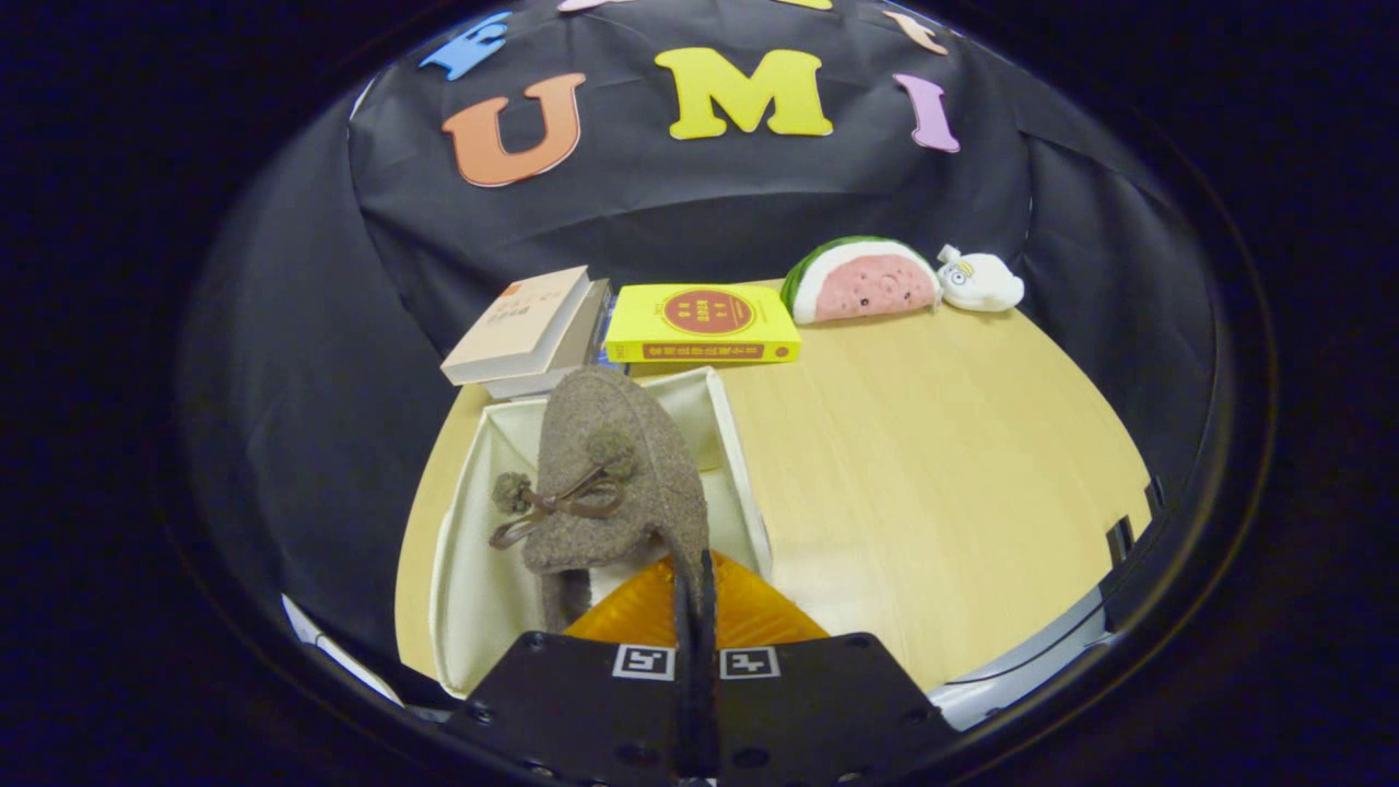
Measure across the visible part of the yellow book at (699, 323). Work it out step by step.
Real span ≈ 26.7 cm
Edges: (610, 323), (794, 323)
Span in pixels = 794 - 610 = 184 px
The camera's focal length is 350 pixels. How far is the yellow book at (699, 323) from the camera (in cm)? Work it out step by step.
Distance = focal length * real span / span in pixels = 350 * 26.7 / 184 = 50.8 cm
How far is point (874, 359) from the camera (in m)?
0.490
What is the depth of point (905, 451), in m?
0.360
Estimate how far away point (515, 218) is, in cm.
58.0
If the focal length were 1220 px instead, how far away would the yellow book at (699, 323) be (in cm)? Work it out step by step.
Distance = focal length * real span / span in pixels = 1220 * 26.7 / 184 = 177.0 cm
